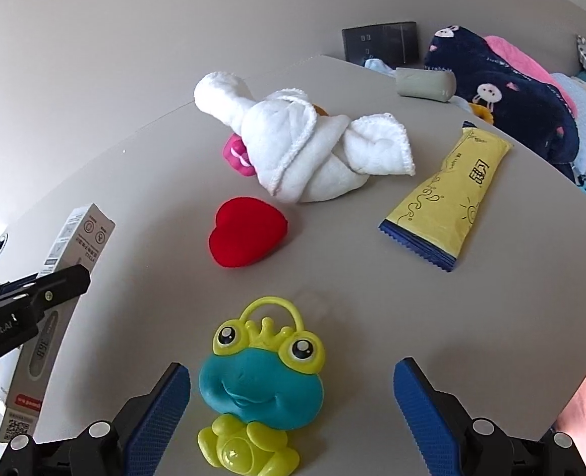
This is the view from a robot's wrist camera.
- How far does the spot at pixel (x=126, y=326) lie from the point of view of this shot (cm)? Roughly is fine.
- 17 cm
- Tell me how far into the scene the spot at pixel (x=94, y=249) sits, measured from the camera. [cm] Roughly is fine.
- 18 cm
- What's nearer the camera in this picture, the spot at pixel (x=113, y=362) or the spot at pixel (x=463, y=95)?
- the spot at pixel (x=113, y=362)
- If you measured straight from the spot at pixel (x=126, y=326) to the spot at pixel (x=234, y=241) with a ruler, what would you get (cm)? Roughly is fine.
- 9 cm
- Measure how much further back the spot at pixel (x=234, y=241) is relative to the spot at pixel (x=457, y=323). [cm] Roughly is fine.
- 4 cm
